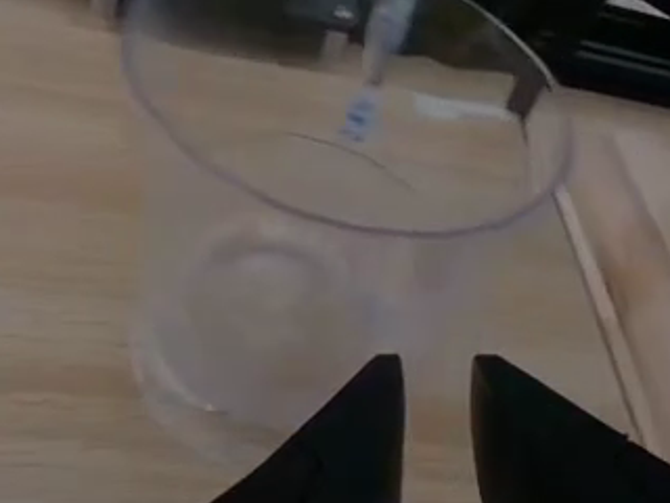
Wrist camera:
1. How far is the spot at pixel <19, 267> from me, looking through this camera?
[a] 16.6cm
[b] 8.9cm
[a]
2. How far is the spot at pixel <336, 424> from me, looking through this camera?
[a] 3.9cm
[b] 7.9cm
[b]
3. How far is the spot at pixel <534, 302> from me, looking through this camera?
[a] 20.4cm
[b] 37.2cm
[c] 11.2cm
[a]
